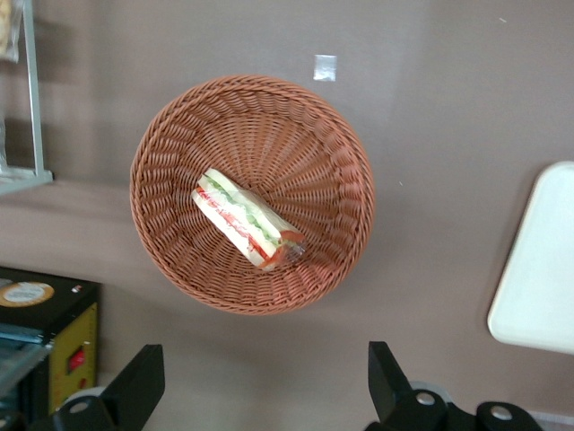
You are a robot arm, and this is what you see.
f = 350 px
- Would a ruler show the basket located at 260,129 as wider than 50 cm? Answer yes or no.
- no
